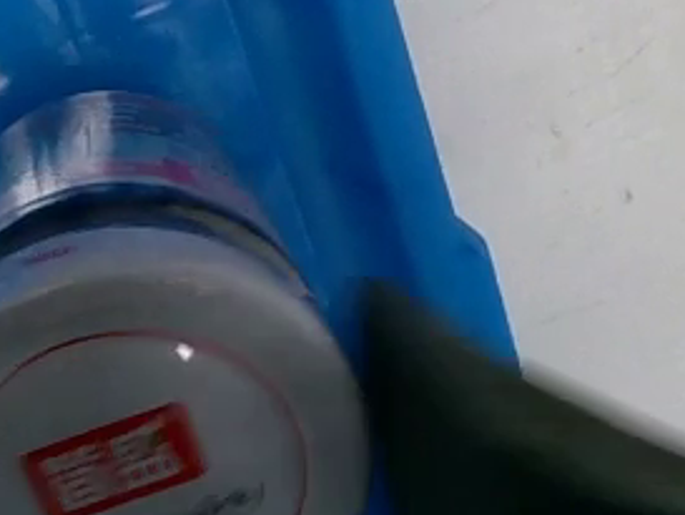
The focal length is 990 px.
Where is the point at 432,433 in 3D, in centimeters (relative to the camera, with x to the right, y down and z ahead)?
(0.8, 1.7, 9.9)

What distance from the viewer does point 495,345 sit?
0.666 feet

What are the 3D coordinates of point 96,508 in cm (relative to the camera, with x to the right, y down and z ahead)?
(-2.8, 2.8, 11.0)

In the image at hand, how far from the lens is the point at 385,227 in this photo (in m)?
0.20

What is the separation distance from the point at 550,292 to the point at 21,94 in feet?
0.48

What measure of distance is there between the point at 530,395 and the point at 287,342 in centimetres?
2.6

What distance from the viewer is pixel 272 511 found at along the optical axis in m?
0.12

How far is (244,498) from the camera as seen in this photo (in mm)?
114

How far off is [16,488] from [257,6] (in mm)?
130

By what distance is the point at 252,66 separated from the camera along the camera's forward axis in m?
0.22

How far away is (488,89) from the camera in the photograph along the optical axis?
0.25 meters

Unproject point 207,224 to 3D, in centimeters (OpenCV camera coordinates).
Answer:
(-1.7, -0.4, 12.0)

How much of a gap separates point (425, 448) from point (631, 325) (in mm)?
197

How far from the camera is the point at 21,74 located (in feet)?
0.67

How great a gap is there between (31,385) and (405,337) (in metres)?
0.04

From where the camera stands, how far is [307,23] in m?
0.19

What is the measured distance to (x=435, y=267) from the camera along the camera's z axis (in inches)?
7.64
